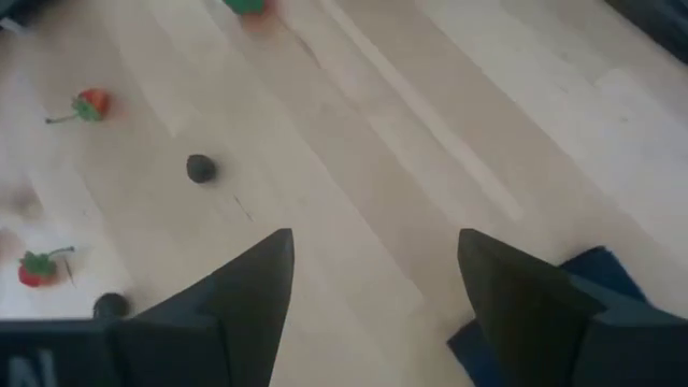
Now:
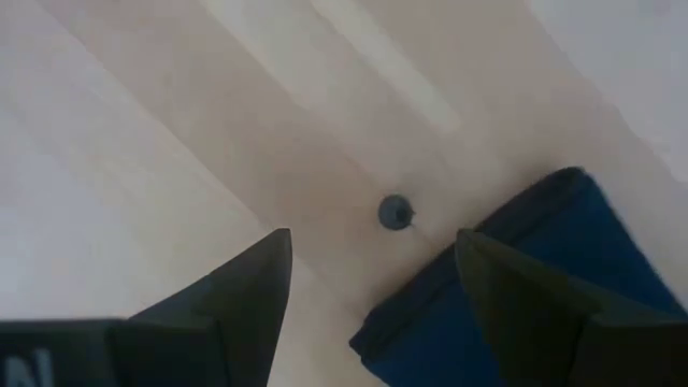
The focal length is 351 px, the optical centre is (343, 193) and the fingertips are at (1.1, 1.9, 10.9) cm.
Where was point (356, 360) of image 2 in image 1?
[449, 355]
